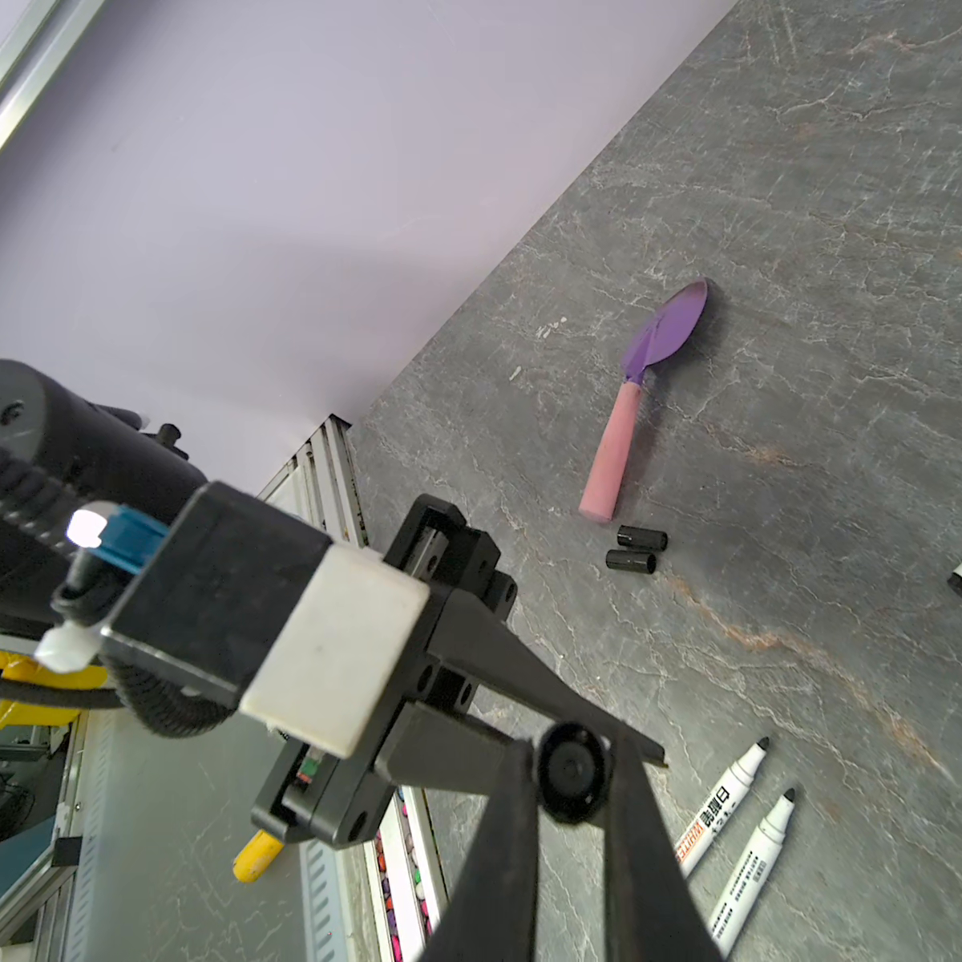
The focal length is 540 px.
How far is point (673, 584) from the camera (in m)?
0.36
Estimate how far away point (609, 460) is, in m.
0.40
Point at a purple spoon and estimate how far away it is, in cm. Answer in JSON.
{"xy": [660, 338], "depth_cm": 42.2}
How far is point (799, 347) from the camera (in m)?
0.37
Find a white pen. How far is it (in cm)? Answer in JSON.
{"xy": [761, 850], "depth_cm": 26.8}
